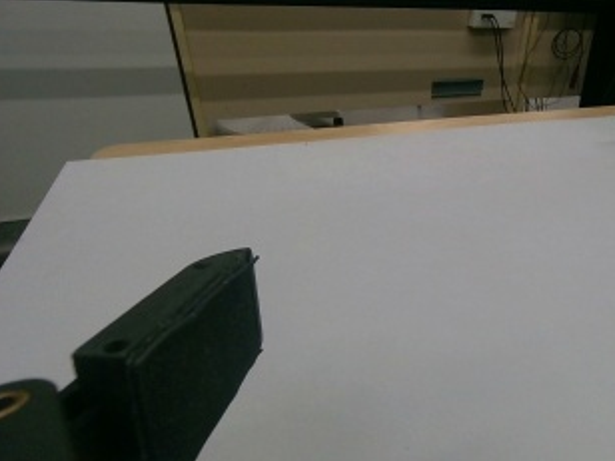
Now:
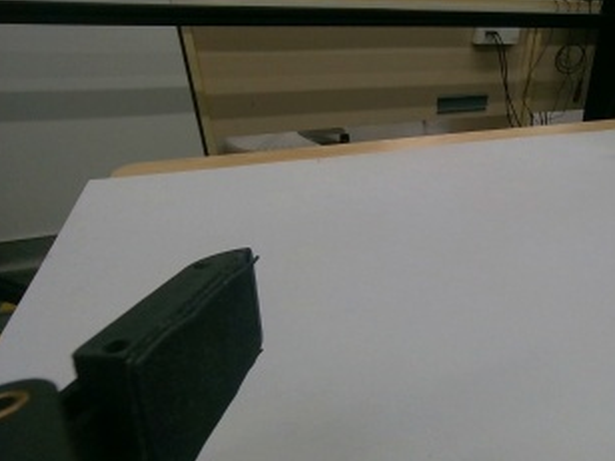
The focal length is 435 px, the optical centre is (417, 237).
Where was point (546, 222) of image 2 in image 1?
[535, 210]
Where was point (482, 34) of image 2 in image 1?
[478, 17]
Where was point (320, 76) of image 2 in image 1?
[313, 58]
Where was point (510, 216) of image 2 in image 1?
[498, 203]
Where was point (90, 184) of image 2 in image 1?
[68, 166]
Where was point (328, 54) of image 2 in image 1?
[321, 36]
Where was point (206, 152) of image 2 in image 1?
[196, 134]
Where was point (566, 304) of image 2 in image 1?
[551, 294]
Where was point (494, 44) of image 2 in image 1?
[490, 28]
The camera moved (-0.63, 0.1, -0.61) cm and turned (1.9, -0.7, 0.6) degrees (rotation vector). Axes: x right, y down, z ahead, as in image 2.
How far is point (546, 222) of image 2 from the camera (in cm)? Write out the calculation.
Same point in image 1: (535, 210)
Lens distortion: small
Corrected for the turn = (535, 210) rotated by (-1.9, 0.7, -0.6) degrees = (540, 223)
Disparity in x = 540 - 546 = -6 px, too small to triangulate
Depth ~ 34.5 cm
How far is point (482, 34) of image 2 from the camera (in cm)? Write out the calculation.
Same point in image 1: (478, 17)
Lens distortion: small
Corrected for the turn = (478, 17) rotated by (-1.9, 0.7, -0.6) degrees = (480, 34)
Disparity in x = 480 - 482 = -2 px, too small to triangulate
Depth ~ 150.6 cm
